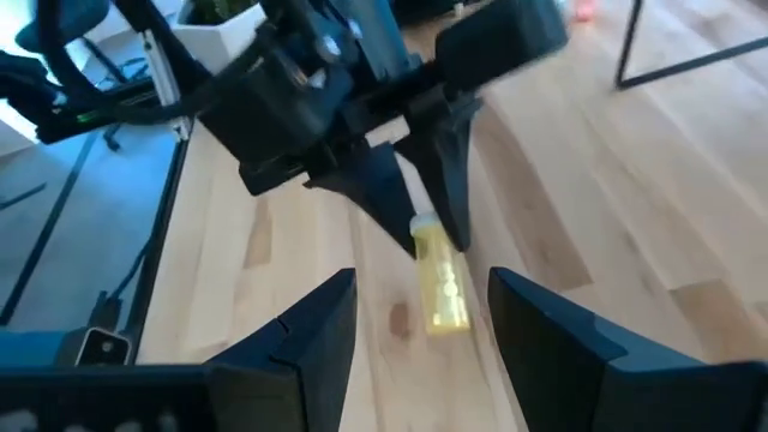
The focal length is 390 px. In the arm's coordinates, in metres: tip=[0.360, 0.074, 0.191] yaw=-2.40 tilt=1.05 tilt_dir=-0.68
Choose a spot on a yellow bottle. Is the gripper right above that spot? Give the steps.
Yellow bottle: pixel (443, 286)
Where the gripper would land: (485, 421)
Offset right in the image ≈ -0.010 m
Offset up in the image ≈ 0.061 m
Image right, in the arm's axes = (cos(yaw), sin(yaw)) = (cos(-2.40), sin(-2.40)) = (-0.737, -0.675)
Image up, in the arm's axes = (-sin(yaw), cos(yaw)) = (0.675, -0.737)
Move = offset right * image right + offset up * image up = -0.010 * (-0.737, -0.675) + 0.061 * (0.675, -0.737) = (0.049, -0.038) m
Target = tip + move = (0.360, 0.074) + (0.049, -0.038) = (0.409, 0.036) m
Distance to move = sqrt(0.049^2 + (-0.038)^2) = 0.062 m
Lined up (within 0.02 m)? 0.062 >= 0.02, so no
